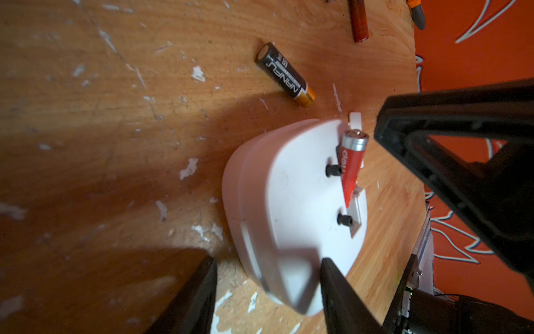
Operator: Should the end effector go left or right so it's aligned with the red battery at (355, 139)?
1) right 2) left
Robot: 1
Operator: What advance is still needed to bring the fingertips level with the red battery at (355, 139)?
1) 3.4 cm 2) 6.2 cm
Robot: 1
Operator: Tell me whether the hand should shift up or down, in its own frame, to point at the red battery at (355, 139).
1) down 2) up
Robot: 2
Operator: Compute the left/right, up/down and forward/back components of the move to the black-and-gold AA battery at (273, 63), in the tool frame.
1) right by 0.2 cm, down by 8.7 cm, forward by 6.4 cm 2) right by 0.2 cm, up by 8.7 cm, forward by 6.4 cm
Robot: 2
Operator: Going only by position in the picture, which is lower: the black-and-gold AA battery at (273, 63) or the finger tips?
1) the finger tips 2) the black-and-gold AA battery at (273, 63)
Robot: 1
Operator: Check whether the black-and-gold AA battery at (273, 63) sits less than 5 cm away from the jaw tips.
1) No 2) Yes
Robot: 1
